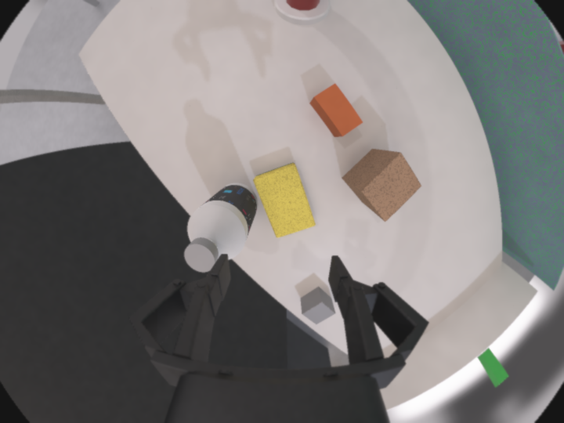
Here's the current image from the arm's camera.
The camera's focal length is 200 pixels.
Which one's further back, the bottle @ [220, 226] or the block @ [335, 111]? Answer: the block
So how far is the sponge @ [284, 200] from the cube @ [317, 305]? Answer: approx. 20.4 cm
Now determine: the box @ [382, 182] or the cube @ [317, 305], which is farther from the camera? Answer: the cube
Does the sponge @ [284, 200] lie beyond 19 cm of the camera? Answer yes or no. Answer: yes
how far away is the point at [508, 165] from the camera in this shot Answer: approx. 27.7 cm
